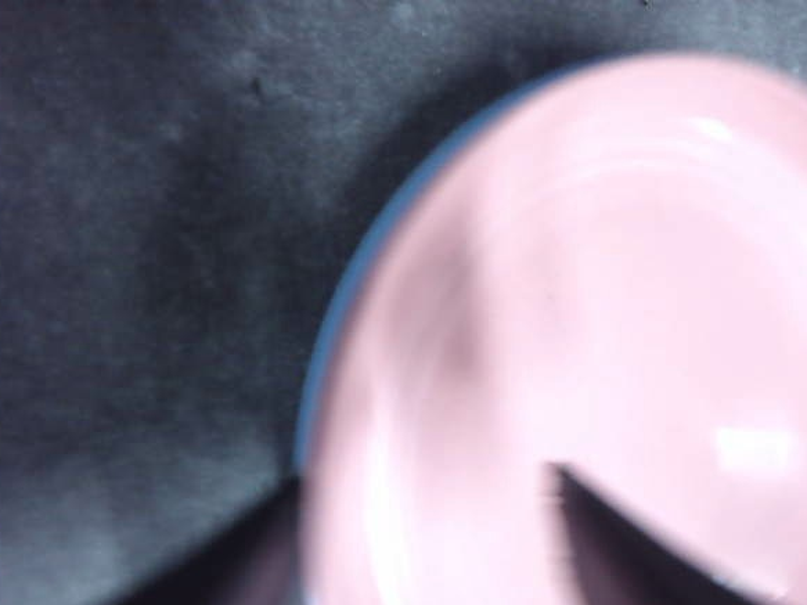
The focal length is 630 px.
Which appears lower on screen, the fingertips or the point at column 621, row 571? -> The point at column 621, row 571.
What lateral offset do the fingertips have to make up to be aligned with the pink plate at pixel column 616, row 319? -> 0.053m right.
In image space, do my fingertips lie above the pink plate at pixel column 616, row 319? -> No.
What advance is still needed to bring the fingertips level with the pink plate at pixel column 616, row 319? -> 0.070m.
